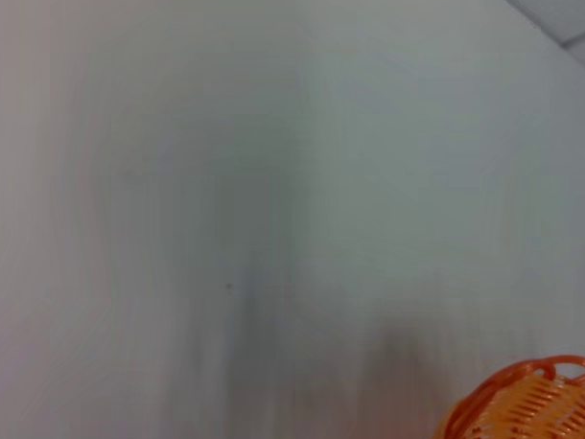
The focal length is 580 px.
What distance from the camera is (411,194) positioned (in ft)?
0.958

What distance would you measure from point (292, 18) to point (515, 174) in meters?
0.194

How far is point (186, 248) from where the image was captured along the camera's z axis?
0.192m

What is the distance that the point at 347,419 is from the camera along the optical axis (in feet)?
0.725

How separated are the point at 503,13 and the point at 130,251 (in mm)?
364

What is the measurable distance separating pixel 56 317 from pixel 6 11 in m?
0.091

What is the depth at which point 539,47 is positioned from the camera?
1.539 feet

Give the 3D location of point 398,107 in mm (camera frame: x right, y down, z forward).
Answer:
(55, -58, 304)

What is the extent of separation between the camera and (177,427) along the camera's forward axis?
173 mm

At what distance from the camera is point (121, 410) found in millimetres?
163

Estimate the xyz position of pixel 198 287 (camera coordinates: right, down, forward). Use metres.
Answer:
(-0.031, 0.022, 0.191)

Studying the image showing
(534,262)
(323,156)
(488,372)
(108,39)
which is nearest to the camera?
(108,39)

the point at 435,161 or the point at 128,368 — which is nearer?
the point at 128,368

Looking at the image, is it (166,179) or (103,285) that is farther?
(166,179)

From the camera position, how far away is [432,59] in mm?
342

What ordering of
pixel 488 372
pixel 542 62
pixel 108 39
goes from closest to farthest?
pixel 108 39, pixel 488 372, pixel 542 62

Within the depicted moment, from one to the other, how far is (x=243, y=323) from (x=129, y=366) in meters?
0.044

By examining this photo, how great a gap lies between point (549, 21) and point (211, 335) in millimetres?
408

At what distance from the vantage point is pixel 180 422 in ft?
0.571

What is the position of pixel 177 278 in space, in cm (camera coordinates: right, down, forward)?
(-3.7, 1.9, 18.6)

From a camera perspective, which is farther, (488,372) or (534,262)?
(534,262)

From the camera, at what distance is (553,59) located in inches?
19.11

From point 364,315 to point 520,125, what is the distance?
23.0 centimetres
